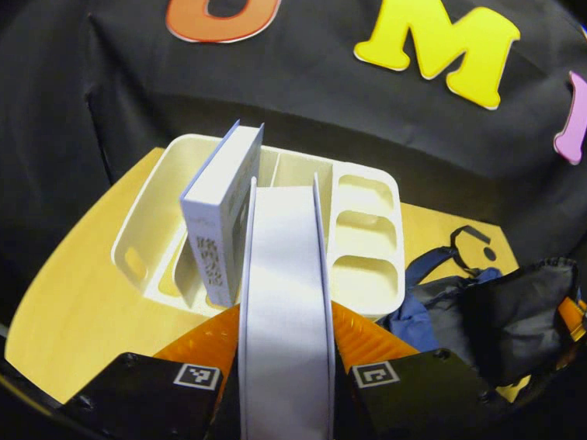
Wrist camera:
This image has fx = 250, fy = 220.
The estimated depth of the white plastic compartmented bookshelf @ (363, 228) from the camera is 321 mm.
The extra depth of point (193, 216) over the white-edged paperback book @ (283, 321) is 81 mm.
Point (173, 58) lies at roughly 386 mm from the camera.
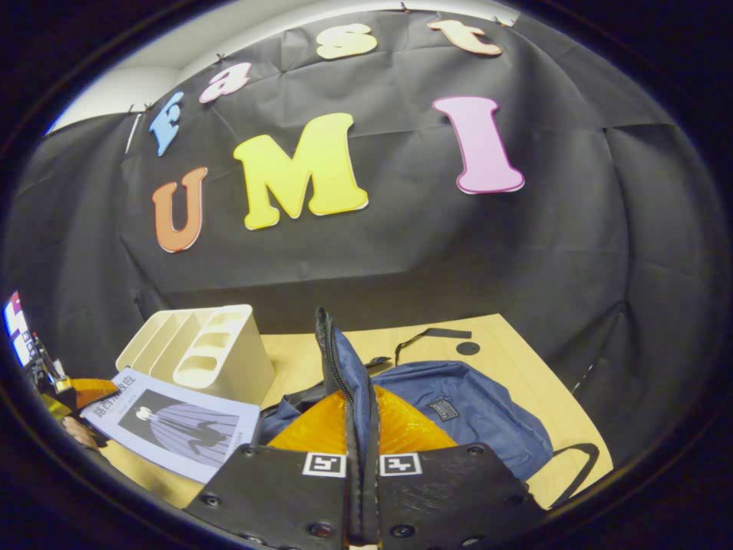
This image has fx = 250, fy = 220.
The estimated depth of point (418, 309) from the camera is 641 mm.
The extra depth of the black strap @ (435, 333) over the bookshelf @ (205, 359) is 265 mm.
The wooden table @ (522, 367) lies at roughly 410 mm from the camera.
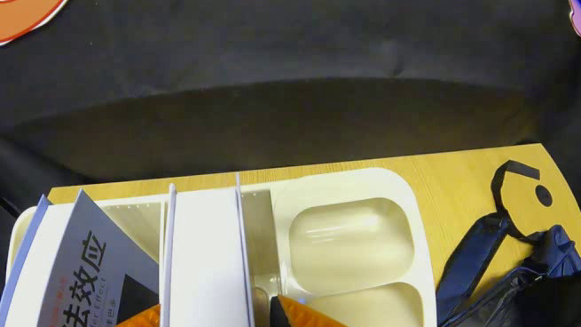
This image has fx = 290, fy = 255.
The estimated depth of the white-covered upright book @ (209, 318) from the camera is 87 mm.
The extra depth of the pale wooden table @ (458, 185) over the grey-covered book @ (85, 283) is 329 mm.
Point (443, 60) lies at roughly 318 mm from the camera.
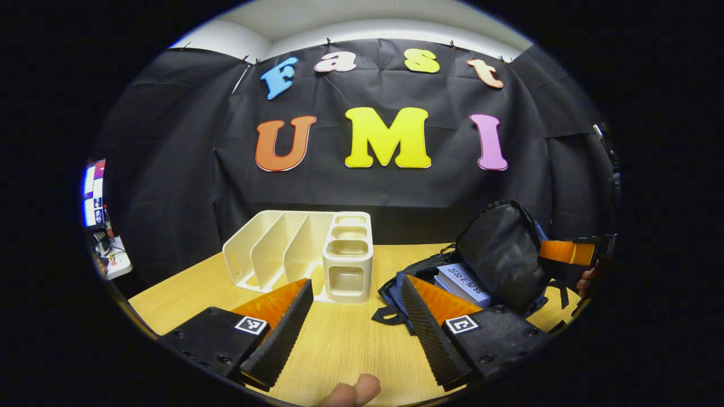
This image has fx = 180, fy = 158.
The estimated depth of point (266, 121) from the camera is 684 mm.
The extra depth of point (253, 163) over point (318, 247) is 191 mm.
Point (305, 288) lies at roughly 120 mm from the camera.
